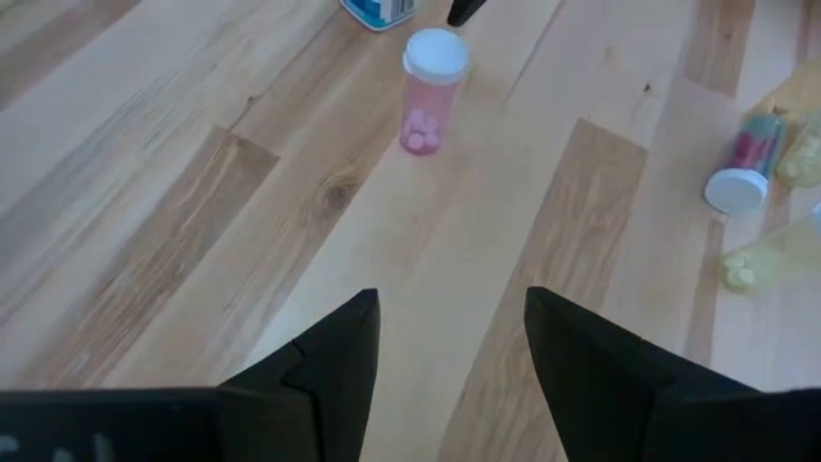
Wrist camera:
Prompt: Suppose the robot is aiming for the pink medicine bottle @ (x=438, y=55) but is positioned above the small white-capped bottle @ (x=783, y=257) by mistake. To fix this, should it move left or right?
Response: Left

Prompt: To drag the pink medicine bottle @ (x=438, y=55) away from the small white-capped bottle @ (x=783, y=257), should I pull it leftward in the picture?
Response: Yes

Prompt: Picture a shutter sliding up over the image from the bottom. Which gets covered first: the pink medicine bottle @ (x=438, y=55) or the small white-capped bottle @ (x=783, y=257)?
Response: The small white-capped bottle

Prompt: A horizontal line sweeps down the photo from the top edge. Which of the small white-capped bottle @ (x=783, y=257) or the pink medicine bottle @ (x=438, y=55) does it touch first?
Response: The pink medicine bottle

